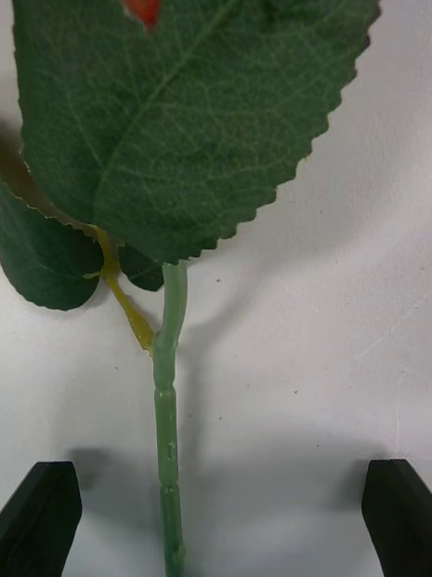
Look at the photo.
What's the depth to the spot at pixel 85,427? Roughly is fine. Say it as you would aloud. ten centimetres
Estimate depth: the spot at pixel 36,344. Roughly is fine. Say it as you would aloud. ten centimetres
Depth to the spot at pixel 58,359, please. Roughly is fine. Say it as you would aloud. ten centimetres
